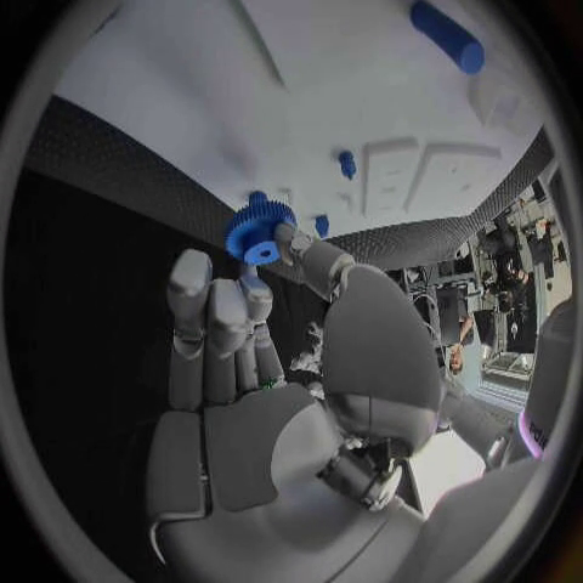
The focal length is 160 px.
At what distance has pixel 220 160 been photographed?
0.413ft

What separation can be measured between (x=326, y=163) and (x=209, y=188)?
12.5 centimetres

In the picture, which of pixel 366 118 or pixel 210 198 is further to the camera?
pixel 210 198

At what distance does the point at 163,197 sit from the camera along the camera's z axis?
15.2 cm

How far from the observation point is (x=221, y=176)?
144 mm

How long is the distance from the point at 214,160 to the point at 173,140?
4.1 cm

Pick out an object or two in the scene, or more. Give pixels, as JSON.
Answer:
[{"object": "gear", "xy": [256, 232]}]

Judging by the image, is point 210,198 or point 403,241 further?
point 403,241

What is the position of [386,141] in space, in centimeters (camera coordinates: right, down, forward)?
(8.9, -10.6, 10.6)

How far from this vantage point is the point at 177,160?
0.11 metres

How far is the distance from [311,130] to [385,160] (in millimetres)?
74

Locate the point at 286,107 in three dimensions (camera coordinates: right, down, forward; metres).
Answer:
(0.000, -0.103, 0.088)

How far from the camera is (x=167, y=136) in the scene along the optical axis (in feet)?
0.29

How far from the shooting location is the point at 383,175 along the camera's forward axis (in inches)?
5.40

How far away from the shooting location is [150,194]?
0.14m

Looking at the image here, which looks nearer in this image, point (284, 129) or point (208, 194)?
point (284, 129)

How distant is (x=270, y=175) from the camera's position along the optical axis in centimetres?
15.2
